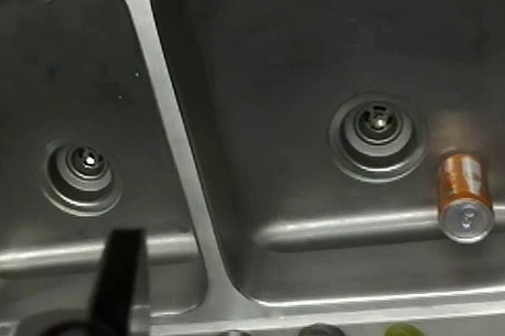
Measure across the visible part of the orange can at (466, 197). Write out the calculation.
Real size ~ 10.0 cm
Edge pixels: (466, 153), (466, 244)
Size in the image = 244 - 153 = 91 px
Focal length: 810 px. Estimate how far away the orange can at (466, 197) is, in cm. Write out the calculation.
Distance = focal length * real size / size in the image = 810 * 10.0 / 91 = 89.0 cm
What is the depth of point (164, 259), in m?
1.00
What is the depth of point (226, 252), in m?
0.91
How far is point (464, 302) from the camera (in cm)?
86.9
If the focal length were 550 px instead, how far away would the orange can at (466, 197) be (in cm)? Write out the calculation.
Distance = focal length * real size / size in the image = 550 * 10.0 / 91 = 60.4 cm
